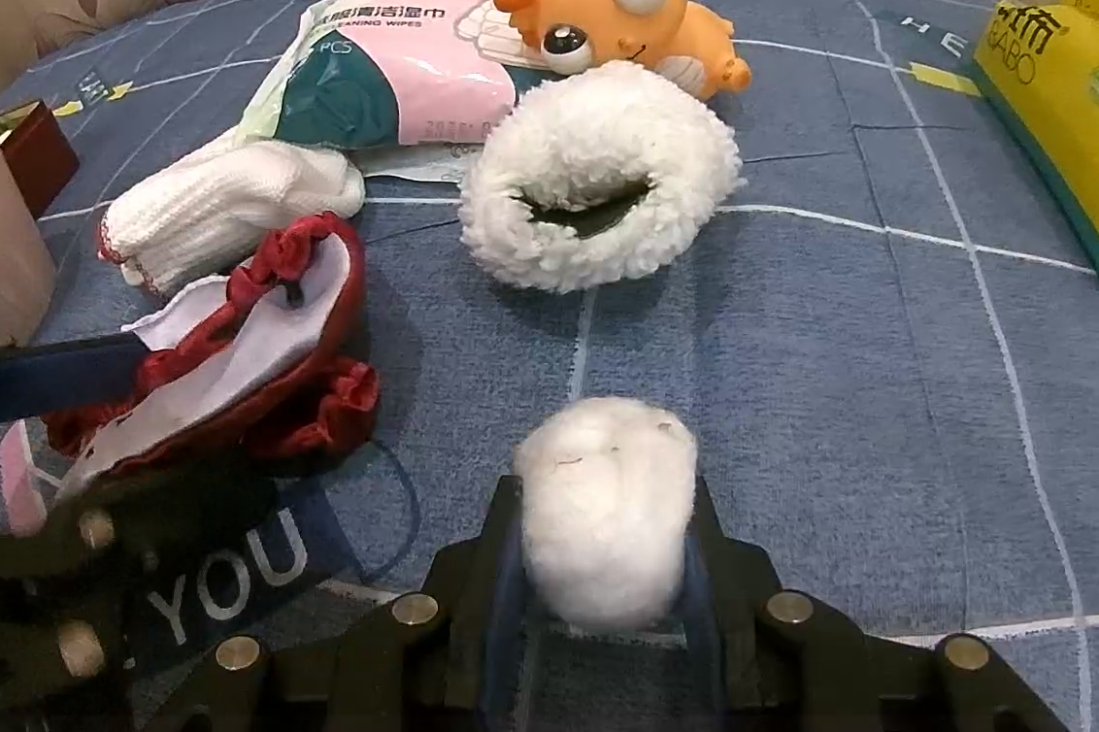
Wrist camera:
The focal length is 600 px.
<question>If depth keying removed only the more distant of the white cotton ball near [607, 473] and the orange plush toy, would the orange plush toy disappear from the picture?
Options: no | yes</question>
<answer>yes</answer>
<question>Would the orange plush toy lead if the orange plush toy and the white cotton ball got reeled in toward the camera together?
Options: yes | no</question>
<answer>no</answer>
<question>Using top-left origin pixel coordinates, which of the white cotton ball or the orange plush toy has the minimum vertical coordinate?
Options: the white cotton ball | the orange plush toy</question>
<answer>the orange plush toy</answer>
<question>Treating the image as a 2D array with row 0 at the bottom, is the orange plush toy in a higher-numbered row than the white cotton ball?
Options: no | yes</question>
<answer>yes</answer>
